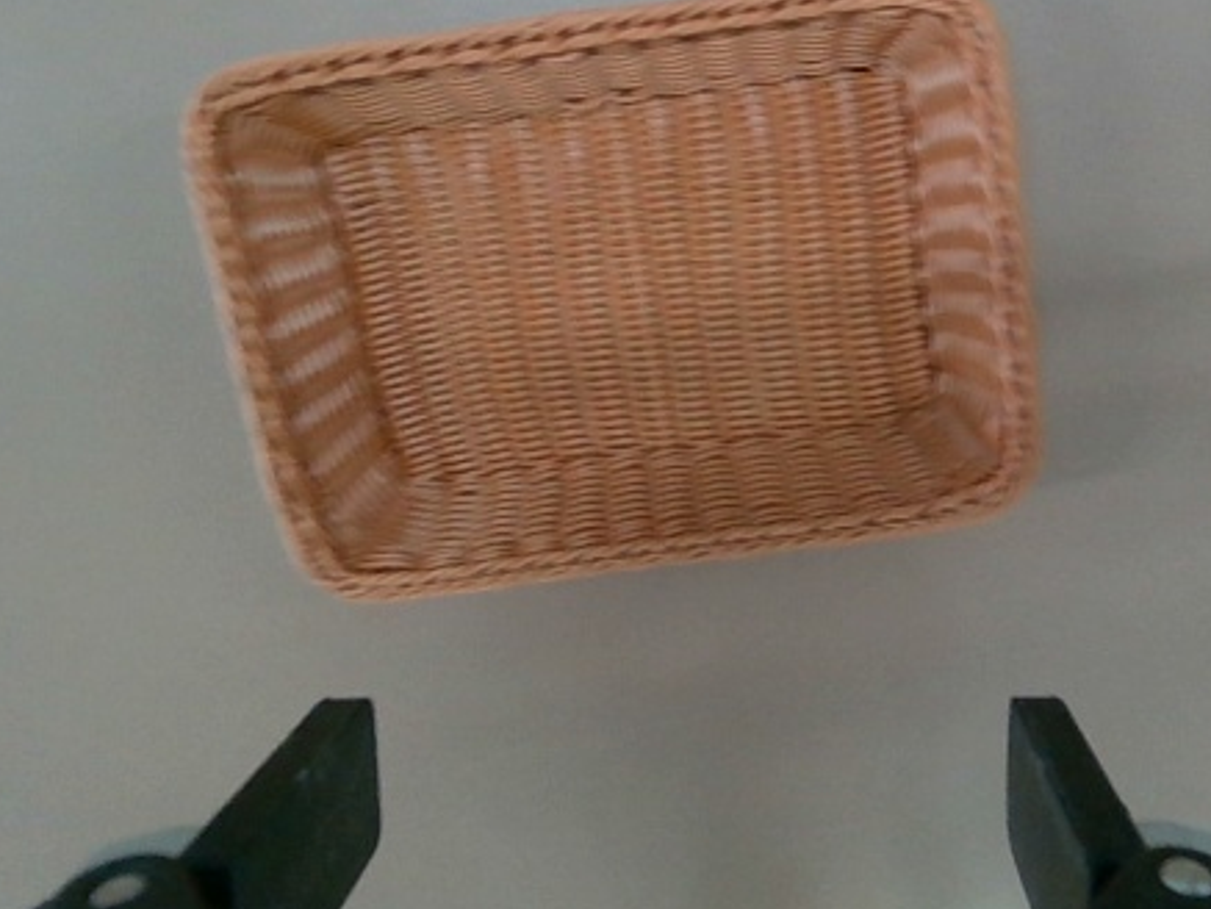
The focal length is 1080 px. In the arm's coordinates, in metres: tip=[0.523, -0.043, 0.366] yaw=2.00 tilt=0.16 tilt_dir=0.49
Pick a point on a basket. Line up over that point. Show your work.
Basket: at (256, 358)
Spot straight below the gripper: (733, 262)
Error right in the image: about -0.206 m
Error up in the image: about -0.025 m
Image right, in the arm's axes = (cos(yaw), sin(yaw)) = (cos(2.00), sin(2.00)) = (-0.416, 0.909)
Image up, in the arm's axes = (-sin(yaw), cos(yaw)) = (-0.909, -0.416)
Move = error right * image right + error up * image up = -0.206 * (-0.416, 0.909) + (-0.025) * (-0.909, -0.416) = (0.108, -0.177) m
Target = tip + move = (0.523, -0.043) + (0.108, -0.177) = (0.631, -0.220) m
Length of the move = sqrt(0.108^2 + (-0.177)^2) = 0.207 m
Already lined up (within 0.02 m)? 0.207 >= 0.02, so no
